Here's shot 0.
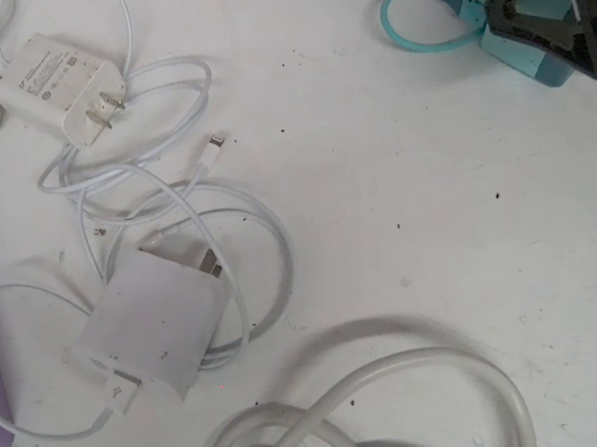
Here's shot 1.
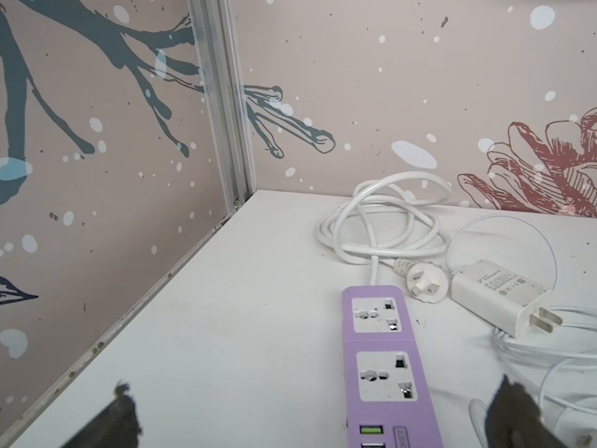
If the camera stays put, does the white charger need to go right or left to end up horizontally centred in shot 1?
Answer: left
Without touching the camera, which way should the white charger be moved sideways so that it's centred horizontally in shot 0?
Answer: right
